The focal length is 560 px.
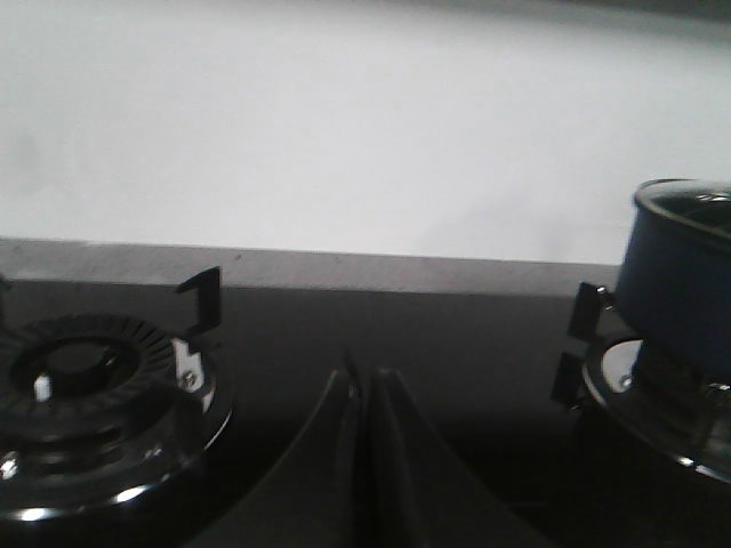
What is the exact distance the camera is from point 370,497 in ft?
0.315

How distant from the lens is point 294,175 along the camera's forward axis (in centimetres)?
56.8

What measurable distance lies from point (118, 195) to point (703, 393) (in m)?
0.509

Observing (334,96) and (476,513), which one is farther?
(334,96)

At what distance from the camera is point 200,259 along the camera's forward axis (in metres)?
0.550

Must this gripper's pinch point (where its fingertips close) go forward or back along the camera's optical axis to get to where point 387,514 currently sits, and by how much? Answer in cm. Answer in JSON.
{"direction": "back", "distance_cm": 3.8}

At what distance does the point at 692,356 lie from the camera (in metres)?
0.334

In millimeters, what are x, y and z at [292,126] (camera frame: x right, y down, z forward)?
(-72, -122, 550)

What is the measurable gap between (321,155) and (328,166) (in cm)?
1.2

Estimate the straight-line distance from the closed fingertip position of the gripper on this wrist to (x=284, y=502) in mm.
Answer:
49

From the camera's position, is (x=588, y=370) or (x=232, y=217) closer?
(x=588, y=370)

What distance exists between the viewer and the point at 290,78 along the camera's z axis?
20.98 inches

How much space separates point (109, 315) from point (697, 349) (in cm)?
36.4

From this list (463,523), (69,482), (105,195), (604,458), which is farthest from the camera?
(105,195)

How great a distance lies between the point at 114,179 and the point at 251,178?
12.8 centimetres

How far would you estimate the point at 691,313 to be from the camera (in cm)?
33.0

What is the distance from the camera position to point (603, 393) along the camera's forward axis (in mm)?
397

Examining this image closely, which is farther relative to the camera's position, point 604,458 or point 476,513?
point 604,458

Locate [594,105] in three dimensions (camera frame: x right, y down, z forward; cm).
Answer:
(23.6, -15.1, 58.6)

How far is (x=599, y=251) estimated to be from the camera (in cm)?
65.7

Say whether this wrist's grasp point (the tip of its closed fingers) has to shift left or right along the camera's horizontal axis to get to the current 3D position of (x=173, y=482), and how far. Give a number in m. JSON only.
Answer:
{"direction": "left", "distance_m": 0.097}

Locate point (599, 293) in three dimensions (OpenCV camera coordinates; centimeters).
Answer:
(17.7, 3.2, 43.0)

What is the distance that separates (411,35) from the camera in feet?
1.750

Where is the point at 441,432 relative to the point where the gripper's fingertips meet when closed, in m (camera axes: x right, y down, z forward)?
(0.048, 0.081, 0.240)

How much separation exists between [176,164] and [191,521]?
0.360 metres

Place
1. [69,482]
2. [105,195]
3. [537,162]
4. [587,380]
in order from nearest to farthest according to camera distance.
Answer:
[69,482] < [587,380] < [105,195] < [537,162]

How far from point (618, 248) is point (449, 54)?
0.305 m
